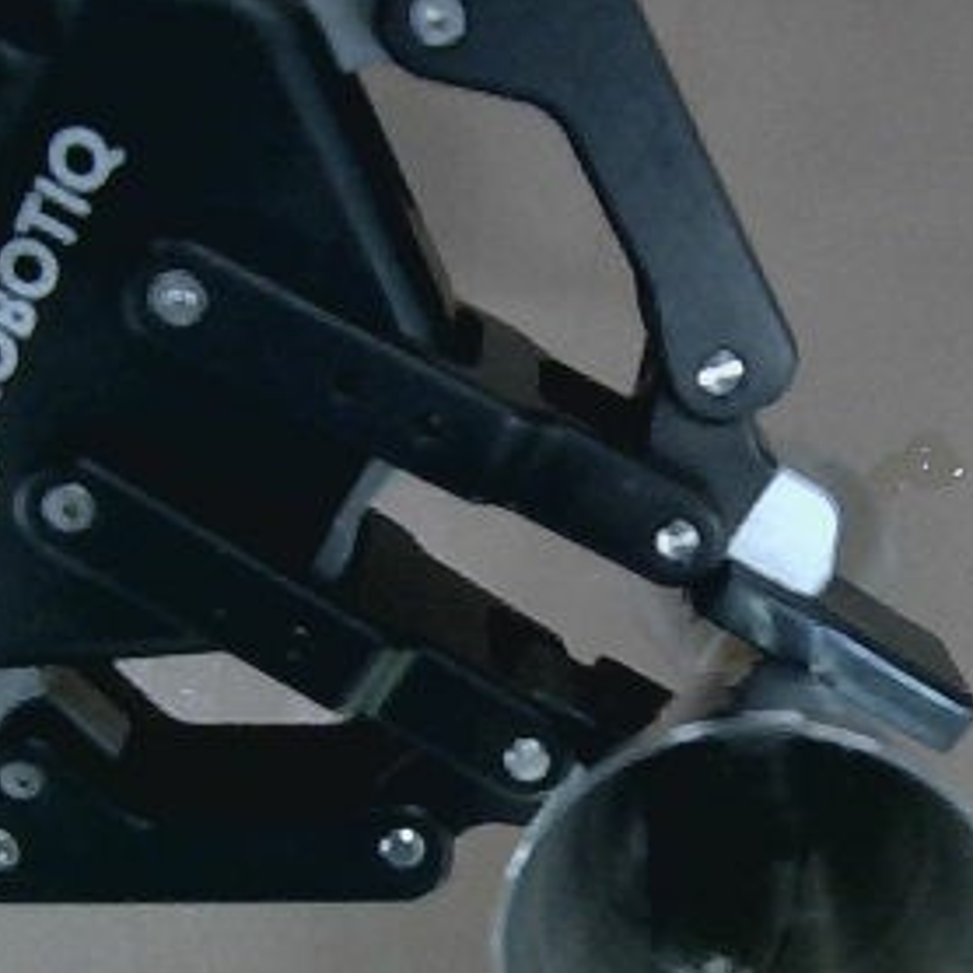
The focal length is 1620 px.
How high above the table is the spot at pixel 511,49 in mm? approx. 210mm
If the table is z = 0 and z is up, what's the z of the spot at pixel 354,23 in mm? approx. 209mm
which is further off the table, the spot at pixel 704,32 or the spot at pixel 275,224 the spot at pixel 275,224
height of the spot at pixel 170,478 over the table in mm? approx. 211mm
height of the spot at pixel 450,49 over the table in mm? approx. 211mm
